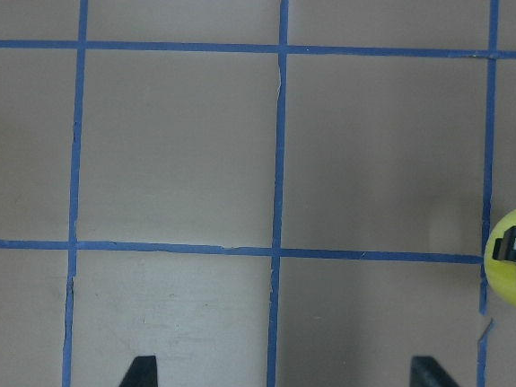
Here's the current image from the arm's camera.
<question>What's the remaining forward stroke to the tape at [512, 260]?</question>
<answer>17.5 cm.</answer>
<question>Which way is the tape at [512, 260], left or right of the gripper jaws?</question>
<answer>Right.</answer>
